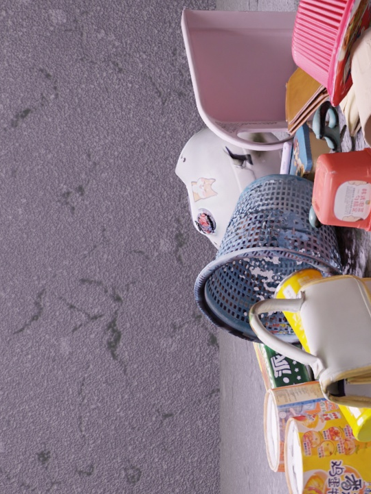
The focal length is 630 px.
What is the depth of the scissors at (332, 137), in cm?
83.2
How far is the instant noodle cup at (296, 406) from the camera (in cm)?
95.1
